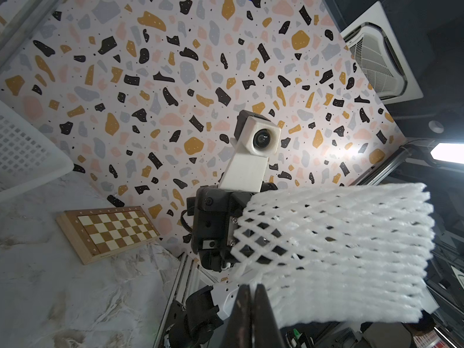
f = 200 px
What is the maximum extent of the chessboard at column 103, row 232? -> About 21.6 centimetres
